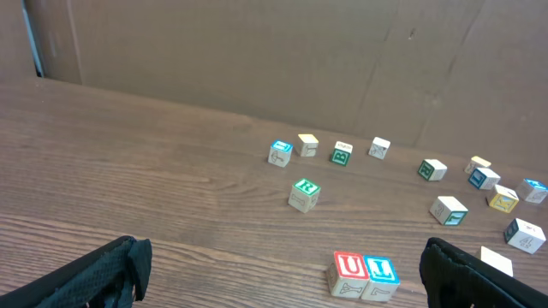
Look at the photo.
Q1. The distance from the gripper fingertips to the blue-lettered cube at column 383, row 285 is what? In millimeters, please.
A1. 216 mm.

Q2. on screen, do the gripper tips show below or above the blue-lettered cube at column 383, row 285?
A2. Above.

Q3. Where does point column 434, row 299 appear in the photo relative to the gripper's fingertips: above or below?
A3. Below.

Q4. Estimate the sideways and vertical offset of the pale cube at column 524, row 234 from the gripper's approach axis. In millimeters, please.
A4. 337 mm to the right, then 188 mm down.

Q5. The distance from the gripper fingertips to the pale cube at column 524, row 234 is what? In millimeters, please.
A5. 443 mm.

